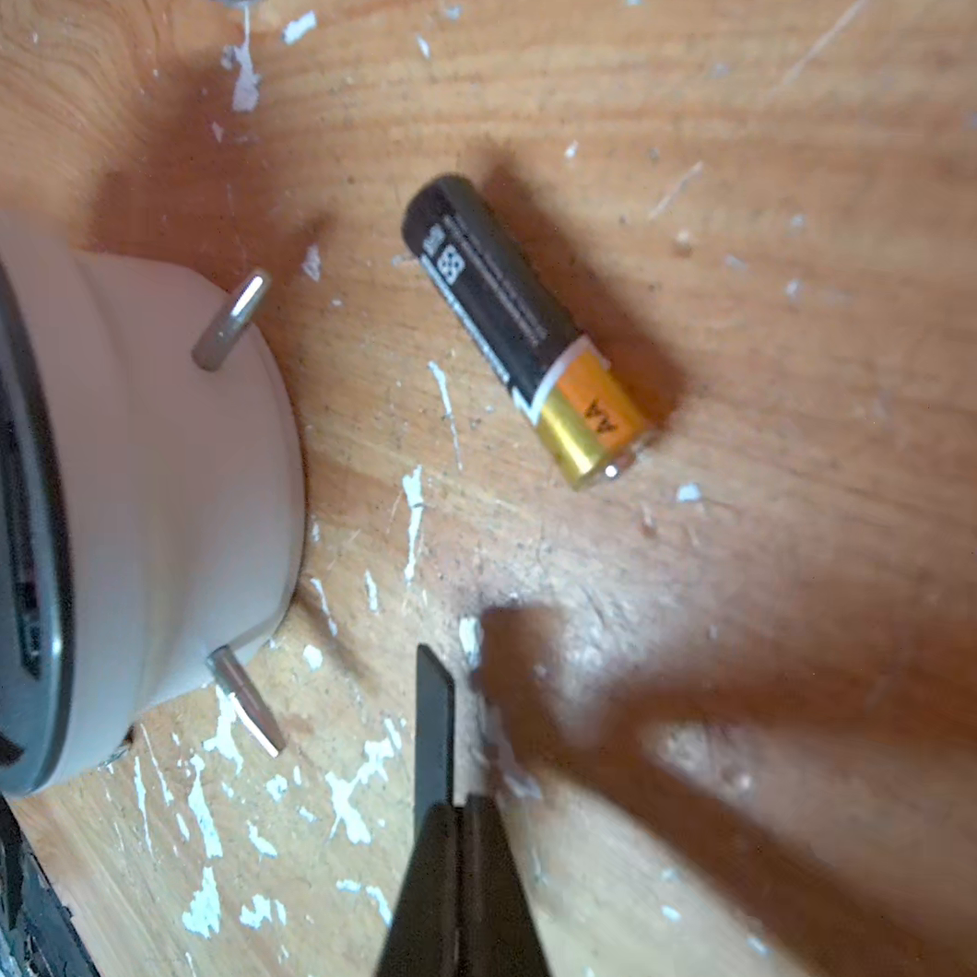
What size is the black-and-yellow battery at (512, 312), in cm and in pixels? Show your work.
Actual size ~ 4.9 cm
Opposite edges: (426, 186), (620, 469)
Apparent size = sqrt((620 - 426)**2 + (469 - 186)**2) = 343 px
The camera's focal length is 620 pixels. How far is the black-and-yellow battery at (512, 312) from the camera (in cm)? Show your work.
Distance from the camera = focal length * actual size / apparent size = 620 * 4.9 / 343 = 8.9 cm
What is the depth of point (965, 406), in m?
0.067
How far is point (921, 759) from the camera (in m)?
0.074
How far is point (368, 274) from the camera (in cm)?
12.2
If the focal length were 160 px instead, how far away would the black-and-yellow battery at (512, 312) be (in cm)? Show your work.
Distance from the camera = focal length * actual size / apparent size = 160 * 4.9 / 343 = 2.3 cm
